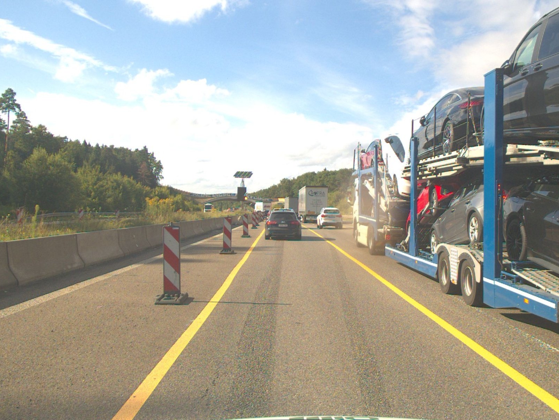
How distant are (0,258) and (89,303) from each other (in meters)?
2.78

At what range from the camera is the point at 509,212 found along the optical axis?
768cm

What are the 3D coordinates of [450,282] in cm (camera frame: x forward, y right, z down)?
(1044, 321, 129)

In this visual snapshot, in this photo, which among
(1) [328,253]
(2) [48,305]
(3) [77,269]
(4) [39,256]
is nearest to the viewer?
(2) [48,305]

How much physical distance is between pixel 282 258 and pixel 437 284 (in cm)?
664

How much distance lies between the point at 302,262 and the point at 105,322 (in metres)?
9.30

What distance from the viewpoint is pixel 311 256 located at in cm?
1843

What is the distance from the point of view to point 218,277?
1264cm

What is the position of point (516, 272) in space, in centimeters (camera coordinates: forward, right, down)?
(837, 357, 89)

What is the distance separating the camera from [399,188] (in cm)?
1708

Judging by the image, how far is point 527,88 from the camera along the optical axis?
7.36m

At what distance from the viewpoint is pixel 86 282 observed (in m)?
11.7

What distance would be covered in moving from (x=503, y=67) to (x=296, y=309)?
4573mm

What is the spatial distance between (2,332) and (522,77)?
733cm

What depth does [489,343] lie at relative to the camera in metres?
6.66

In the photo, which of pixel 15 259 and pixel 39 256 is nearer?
pixel 15 259

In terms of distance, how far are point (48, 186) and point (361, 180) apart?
52.7 m

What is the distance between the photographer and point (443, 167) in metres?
11.2

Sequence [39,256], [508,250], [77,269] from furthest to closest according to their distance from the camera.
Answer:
[77,269] → [39,256] → [508,250]

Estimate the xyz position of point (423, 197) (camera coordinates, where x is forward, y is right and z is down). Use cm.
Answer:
(1386, 357, -28)

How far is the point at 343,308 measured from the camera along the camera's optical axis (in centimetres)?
891

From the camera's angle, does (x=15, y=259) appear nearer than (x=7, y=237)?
Yes
